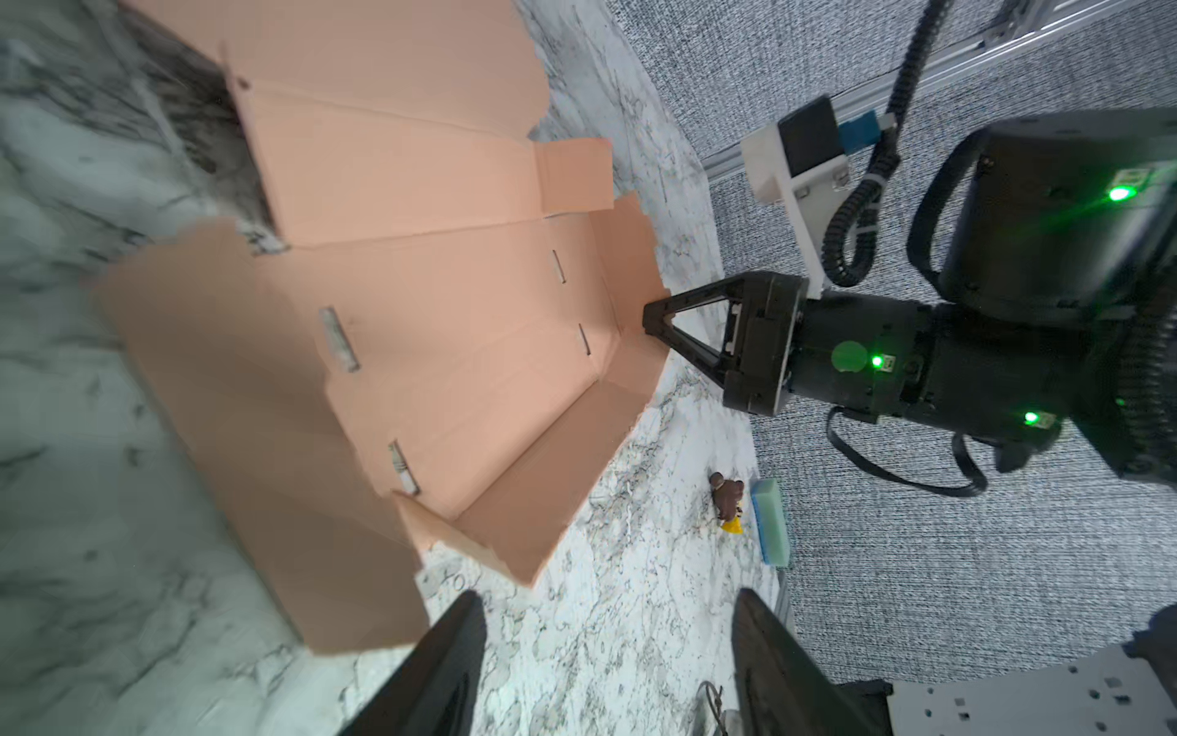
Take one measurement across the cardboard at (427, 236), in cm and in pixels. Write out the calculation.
True size ≈ 20.6 cm
Edges: (157, 397), (589, 140)
Size in pixels = √((589 - 157)² + (397 - 140)²) = 503 px
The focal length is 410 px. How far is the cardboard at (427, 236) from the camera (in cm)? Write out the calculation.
Distance = focal length · true size / size in pixels = 410 · 20.6 / 503 = 16.8 cm
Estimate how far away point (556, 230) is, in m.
0.24
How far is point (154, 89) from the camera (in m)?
0.10
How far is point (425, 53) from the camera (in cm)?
16.4
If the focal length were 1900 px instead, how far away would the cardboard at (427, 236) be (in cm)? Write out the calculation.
Distance = focal length · true size / size in pixels = 1900 · 20.6 / 503 = 77.8 cm
